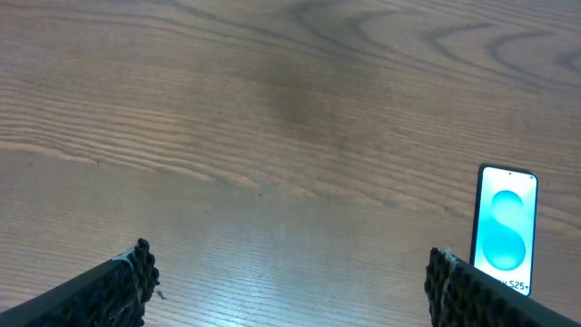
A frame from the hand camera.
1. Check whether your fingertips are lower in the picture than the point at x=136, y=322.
No.
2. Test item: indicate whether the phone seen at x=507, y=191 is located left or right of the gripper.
Right, no doubt.
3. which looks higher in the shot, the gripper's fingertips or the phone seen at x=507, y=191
In the shot, the phone seen at x=507, y=191 appears higher than the gripper's fingertips.
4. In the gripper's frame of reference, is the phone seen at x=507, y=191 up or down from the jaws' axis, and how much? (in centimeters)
Move 12.9 centimetres down.
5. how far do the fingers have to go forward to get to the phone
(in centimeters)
I'd say 25.8 centimetres.
